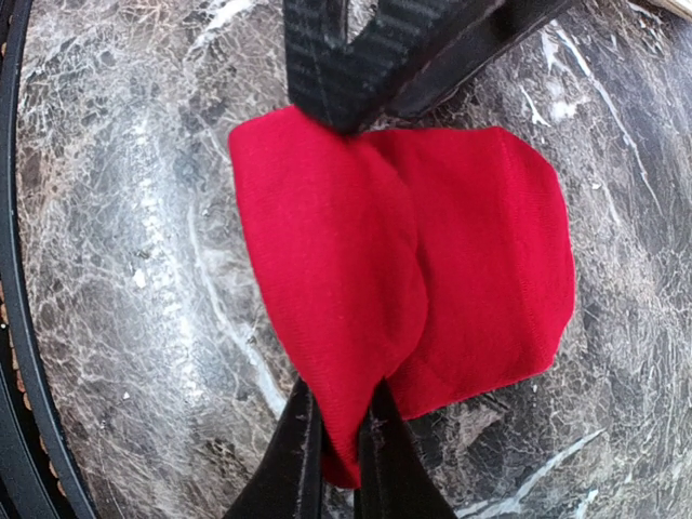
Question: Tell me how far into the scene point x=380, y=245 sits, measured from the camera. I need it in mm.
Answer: about 79 millimetres

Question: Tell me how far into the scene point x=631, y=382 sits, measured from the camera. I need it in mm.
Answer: about 112 millimetres

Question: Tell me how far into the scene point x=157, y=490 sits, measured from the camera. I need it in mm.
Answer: about 88 millimetres

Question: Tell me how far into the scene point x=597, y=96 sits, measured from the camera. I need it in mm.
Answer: about 119 millimetres

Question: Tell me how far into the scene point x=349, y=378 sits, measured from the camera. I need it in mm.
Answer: about 67 millimetres

